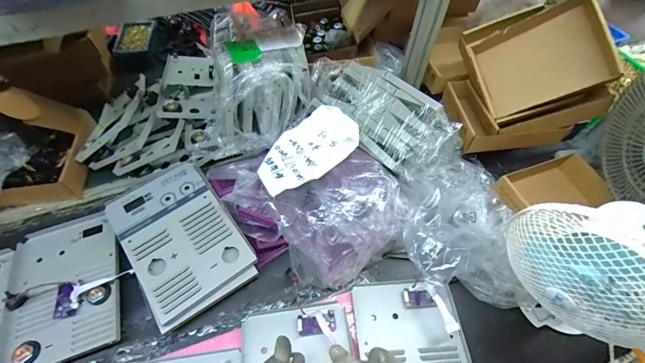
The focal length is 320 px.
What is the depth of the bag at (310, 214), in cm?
61.8
